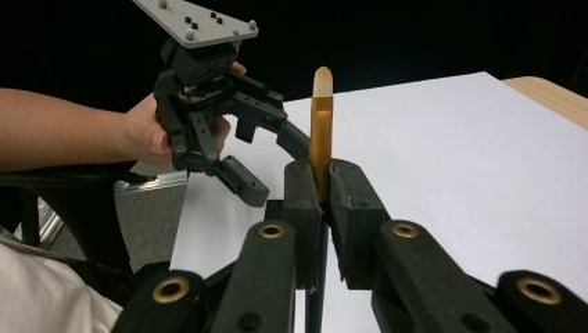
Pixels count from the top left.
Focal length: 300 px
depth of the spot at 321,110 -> approx. 9.8 centimeters
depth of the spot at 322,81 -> approx. 10.1 centimeters
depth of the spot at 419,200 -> approx. 31.0 centimeters
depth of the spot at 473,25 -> approx. 131.6 centimeters
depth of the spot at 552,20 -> approx. 111.3 centimeters
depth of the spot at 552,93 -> approx. 48.5 centimeters
